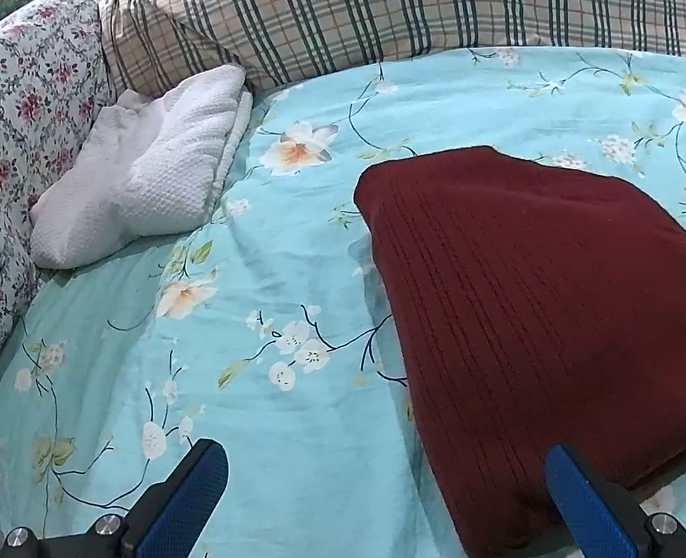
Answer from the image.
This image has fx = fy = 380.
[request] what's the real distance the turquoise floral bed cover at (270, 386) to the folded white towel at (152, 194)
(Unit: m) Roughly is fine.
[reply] approx. 0.32 m
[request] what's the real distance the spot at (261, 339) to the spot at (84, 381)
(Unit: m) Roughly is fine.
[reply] approx. 0.22 m
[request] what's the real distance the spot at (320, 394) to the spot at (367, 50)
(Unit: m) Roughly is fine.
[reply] approx. 0.57 m
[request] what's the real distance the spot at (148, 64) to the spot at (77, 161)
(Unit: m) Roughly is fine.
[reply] approx. 0.26 m
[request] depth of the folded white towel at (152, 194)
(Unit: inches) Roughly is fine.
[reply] approx. 18 in
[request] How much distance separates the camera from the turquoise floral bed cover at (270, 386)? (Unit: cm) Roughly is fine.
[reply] approx. 27 cm
